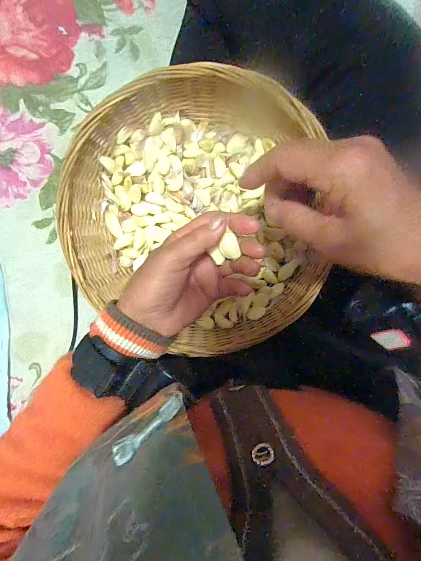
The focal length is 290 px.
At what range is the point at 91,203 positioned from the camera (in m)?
0.282

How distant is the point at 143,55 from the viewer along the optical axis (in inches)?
14.72

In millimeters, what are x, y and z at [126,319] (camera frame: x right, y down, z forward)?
(-63, 29, 215)

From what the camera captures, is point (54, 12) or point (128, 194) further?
point (54, 12)

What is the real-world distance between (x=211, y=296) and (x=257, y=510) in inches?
6.19

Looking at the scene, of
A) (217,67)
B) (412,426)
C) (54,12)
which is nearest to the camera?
(412,426)

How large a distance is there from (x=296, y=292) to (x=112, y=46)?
386 mm

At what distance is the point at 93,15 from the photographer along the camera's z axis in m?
0.358

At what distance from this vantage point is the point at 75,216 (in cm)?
26.5

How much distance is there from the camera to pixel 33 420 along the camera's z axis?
216 millimetres

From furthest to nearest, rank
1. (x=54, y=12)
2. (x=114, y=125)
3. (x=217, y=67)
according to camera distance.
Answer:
(x=54, y=12)
(x=114, y=125)
(x=217, y=67)

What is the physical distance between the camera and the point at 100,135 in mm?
264

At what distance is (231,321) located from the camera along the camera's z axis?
0.295m

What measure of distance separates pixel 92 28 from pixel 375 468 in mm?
519

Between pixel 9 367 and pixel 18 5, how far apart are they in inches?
18.85

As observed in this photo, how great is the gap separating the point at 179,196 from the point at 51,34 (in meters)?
0.293

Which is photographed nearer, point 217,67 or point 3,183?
point 217,67

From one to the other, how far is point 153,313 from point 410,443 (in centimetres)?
17.3

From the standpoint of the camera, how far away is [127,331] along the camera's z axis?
0.215m

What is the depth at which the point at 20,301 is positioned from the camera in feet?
1.390

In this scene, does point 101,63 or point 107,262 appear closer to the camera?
point 107,262

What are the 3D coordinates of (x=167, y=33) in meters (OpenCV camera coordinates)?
(-0.055, -0.319, 0.370)

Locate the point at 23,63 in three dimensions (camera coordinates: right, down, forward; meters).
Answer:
(-0.241, -0.280, 0.369)
